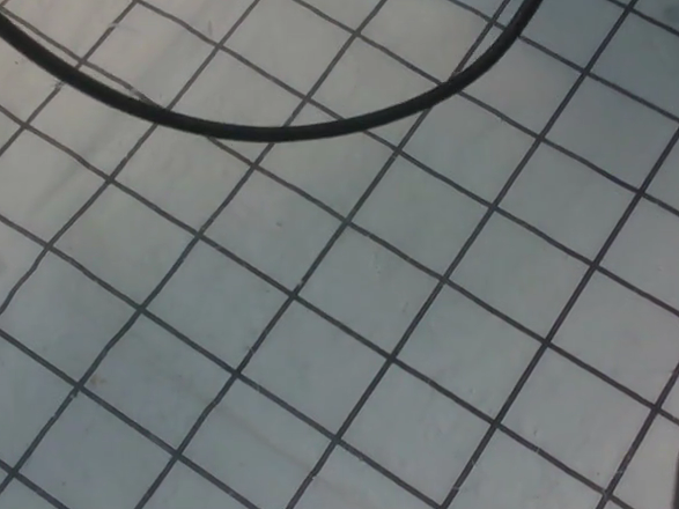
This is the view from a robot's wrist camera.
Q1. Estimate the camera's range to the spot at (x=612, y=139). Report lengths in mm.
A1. It's 458 mm away.

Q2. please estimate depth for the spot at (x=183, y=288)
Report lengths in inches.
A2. Its depth is about 17.1 in.

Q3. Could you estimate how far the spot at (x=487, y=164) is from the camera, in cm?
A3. Around 45.4 cm.

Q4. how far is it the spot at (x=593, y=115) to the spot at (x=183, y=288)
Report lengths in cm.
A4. Looks like 19.4 cm.

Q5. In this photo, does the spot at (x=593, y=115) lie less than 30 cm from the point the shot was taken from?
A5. No

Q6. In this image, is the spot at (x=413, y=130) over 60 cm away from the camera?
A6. No

